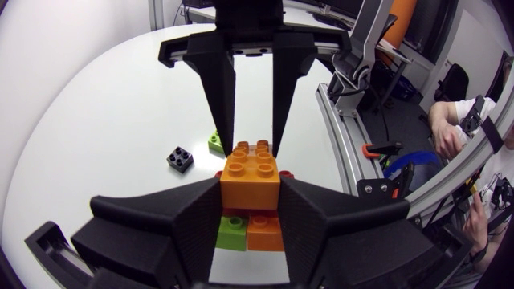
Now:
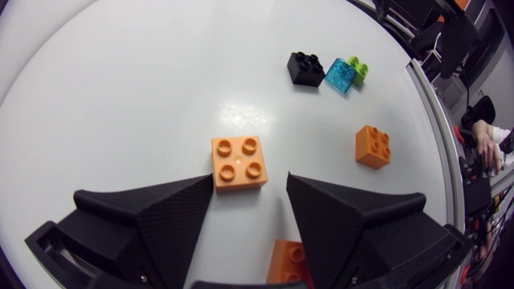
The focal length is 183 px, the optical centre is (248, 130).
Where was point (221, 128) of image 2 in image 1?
hidden
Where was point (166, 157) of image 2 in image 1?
hidden
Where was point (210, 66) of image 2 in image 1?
[125, 165]
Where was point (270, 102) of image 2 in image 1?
[153, 184]
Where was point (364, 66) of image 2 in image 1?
hidden
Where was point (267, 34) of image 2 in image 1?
[161, 127]
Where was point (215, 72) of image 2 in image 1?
[128, 169]
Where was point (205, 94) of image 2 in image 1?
[123, 184]
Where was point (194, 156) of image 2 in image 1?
hidden
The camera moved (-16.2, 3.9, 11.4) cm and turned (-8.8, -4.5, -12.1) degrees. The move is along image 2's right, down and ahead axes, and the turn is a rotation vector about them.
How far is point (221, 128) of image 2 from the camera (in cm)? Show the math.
In image 1: hidden, so can't triangulate
Depth ≈ 14.1 cm
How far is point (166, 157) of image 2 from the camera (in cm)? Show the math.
In image 1: hidden, so can't triangulate
Depth ≈ 12.1 cm
